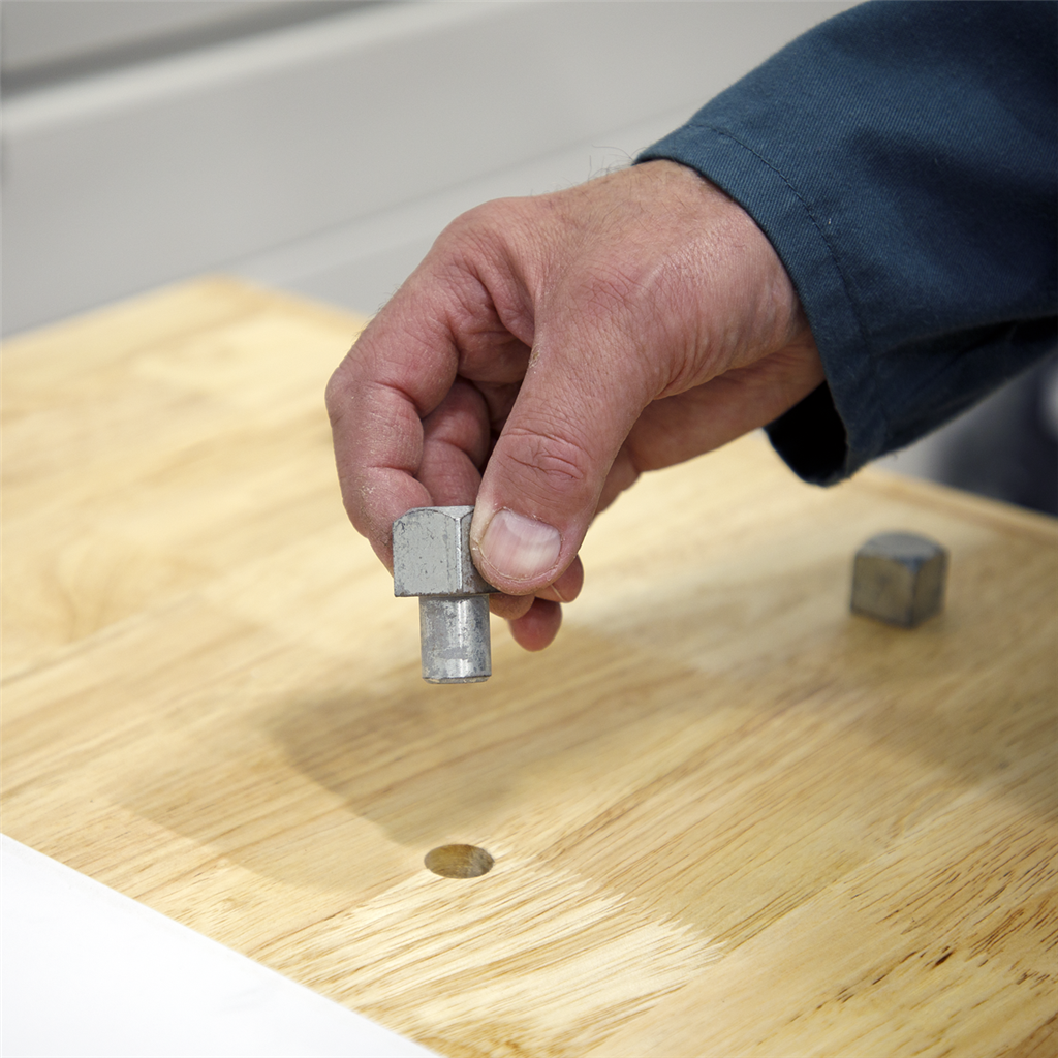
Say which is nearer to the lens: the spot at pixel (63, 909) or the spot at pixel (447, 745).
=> The spot at pixel (63, 909).
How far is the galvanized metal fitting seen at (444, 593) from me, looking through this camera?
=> Approx. 53.5 cm.
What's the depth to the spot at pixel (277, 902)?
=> Approx. 51.7 cm.
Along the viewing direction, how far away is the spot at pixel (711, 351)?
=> Approx. 56.4 cm.
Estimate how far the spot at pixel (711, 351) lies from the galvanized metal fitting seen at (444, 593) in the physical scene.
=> Approx. 10.6 cm.
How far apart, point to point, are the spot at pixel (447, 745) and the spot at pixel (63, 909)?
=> Approx. 13.0 cm.
